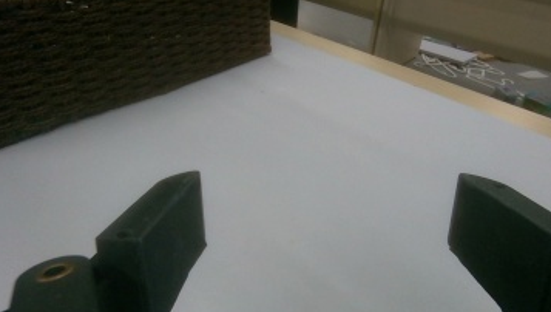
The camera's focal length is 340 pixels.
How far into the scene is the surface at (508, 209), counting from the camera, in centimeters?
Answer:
7.6cm
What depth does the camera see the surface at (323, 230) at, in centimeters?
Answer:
25.7cm
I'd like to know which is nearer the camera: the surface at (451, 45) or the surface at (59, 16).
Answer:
the surface at (59, 16)
